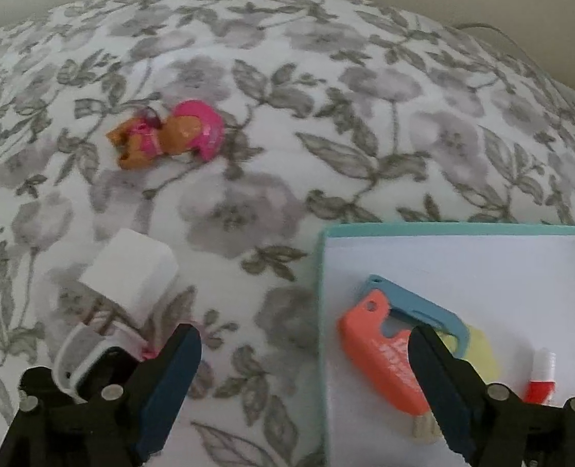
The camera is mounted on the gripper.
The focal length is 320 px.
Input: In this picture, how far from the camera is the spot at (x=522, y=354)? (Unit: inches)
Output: 6.4 inches
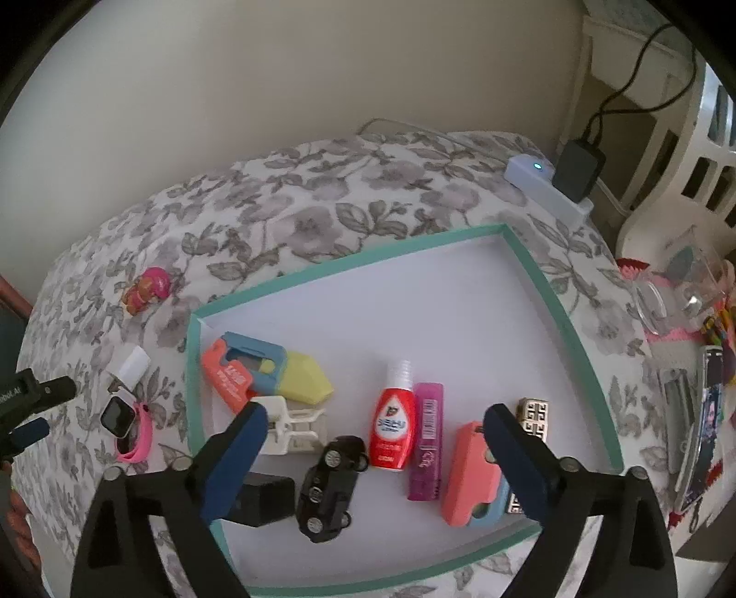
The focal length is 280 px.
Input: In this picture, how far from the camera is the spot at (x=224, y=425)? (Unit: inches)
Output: 7.6 inches
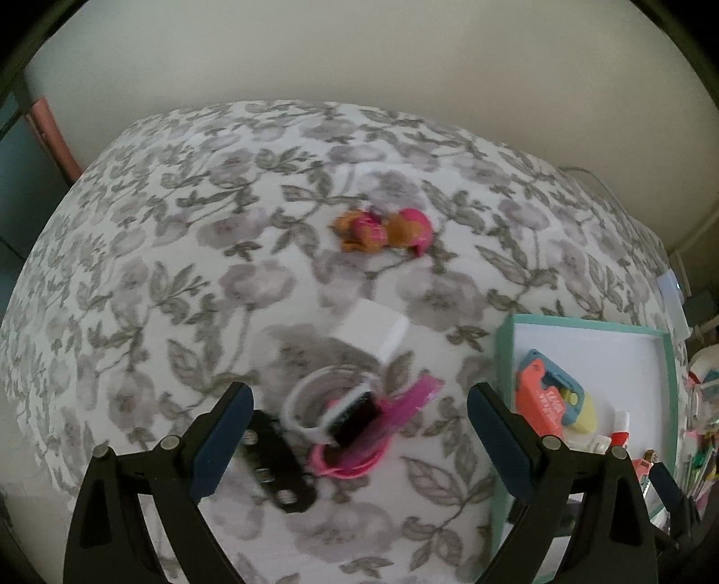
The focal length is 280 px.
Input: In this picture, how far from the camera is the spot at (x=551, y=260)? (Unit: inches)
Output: 9.4 inches
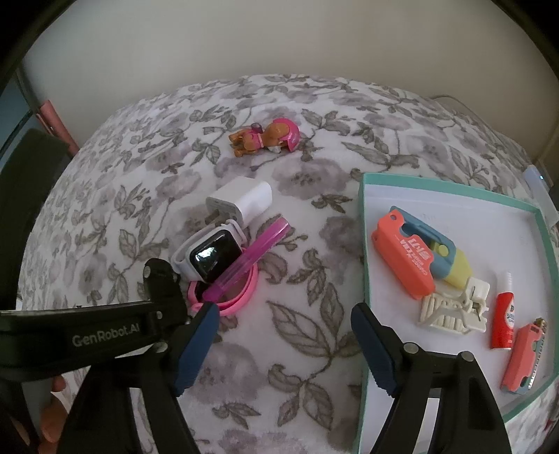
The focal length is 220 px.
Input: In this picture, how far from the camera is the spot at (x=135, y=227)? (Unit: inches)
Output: 8.4 inches
